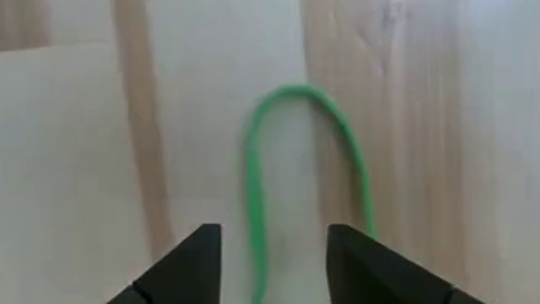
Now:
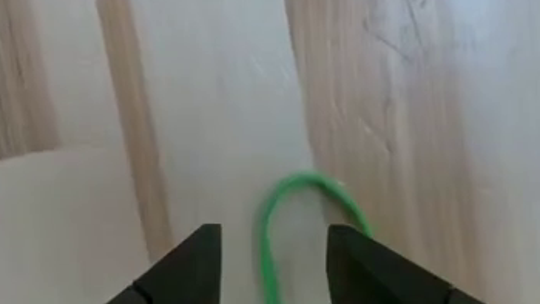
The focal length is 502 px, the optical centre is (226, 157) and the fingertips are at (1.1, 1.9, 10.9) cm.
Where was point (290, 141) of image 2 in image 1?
[285, 52]
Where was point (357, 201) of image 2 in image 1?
[347, 116]
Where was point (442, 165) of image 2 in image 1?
[434, 89]
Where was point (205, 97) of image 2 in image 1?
[203, 2]
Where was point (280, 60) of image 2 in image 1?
out of view
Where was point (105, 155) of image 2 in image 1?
[98, 56]
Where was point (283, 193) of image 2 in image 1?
[273, 103]
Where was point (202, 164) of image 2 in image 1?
[196, 71]
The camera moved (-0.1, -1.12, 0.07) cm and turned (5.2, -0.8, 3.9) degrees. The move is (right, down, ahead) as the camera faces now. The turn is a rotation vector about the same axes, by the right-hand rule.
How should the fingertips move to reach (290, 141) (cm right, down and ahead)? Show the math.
Same point in image 1: (285, 52)
Lens distortion: small
Corrected for the turn = (285, 52) rotated by (-5.2, 0.8, -3.9) degrees = (286, 95)
Parallax in y = 95 - 141 = -46 px
Pixels from centre = 95 - 157 = -62 px
Depth = (focal length * move down - pixels from centre * move ahead) / parallax = (502 * (-1.12) - (-62) * 0.07) / (-46) = (-562.24 - (-4.34)) / (-46) = -557.9 / (-46) = 12.1 cm
Right of the camera = (x - centre x) * depth / focal length = (290 - 226) * 12.1 / 502 = 1.5 cm
Down from the camera = (y - centre y) * depth / focal length = (141 - 157) * 12.1 / 502 = -0.4 cm
From the fingertips = (right, down, depth) - fingertips = (1.5, -0.4, 12.1) - (1.1, 1.9, 10.9) = (0.4, -2.3, 1.2) cm
Between the fingers? no
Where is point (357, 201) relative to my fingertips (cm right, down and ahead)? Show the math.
Same point in image 1: (347, 116)
Lens distortion: small
Corrected for the turn = (347, 116) rotated by (-5.2, 0.8, -3.9) degrees = (352, 153)
Parallax in y = 153 - 201 = -48 px
Pixels from centre = 153 - 157 = -4 px
Depth = (focal length * move down - pixels from centre * move ahead) / parallax = (502 * (-1.12) - (-4) * 0.07) / (-48) = (-562.24 - (-0.28)) / (-48) = -561.96 / (-48) = 11.7 cm
Right of the camera = (x - centre x) * depth / focal length = (357 - 226) * 11.7 / 502 = 3.1 cm
Down from the camera = (y - centre y) * depth / focal length = (201 - 157) * 11.7 / 502 = 1.0 cm
From the fingertips = (right, down, depth) - fingertips = (3.1, 1.0, 11.7) - (1.1, 1.9, 10.9) = (2.0, -0.9, 0.8) cm
Between the fingers? maybe
